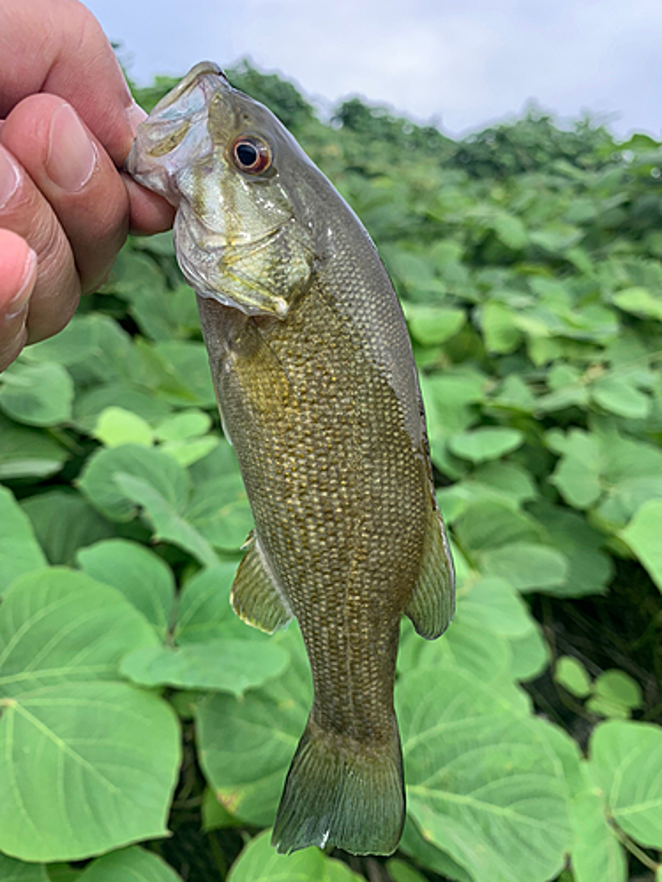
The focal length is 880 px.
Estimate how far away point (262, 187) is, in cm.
21.8
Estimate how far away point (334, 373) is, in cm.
21.4
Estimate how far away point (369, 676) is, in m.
0.228
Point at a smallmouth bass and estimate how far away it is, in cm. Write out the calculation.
Location: (308, 438)
Edge pixels: (218, 67), (392, 851)
Span in the image = √((392 − 218)² + (851 − 67)²) = 803 px
True span ≈ 20.0 cm
Depth = focal length × true span / span in the image = 880 × 20.0 / 803 = 21.9 cm
